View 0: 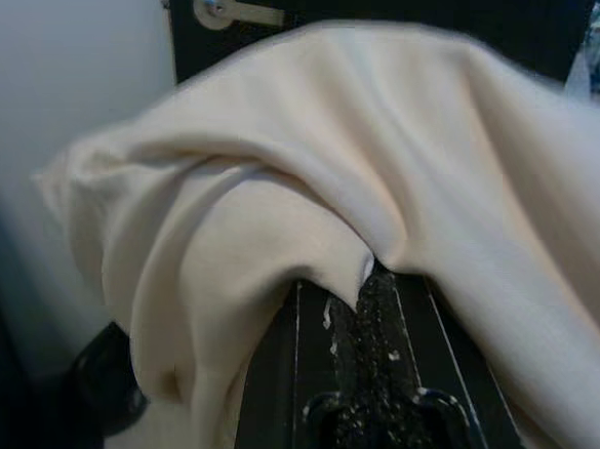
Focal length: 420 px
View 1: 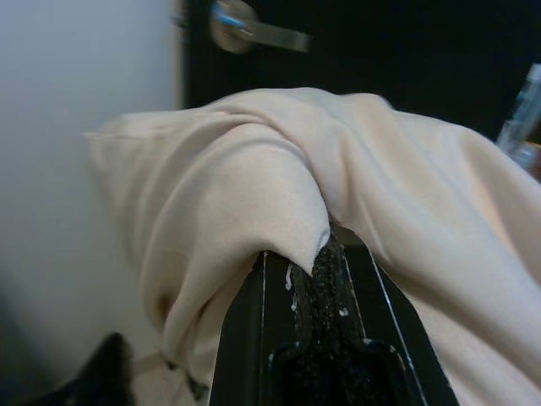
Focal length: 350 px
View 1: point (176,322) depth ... 0.112 meters
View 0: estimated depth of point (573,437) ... 0.063 meters
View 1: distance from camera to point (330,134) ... 0.111 meters
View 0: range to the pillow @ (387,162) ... 0.097 meters
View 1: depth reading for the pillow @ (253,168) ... 0.092 meters
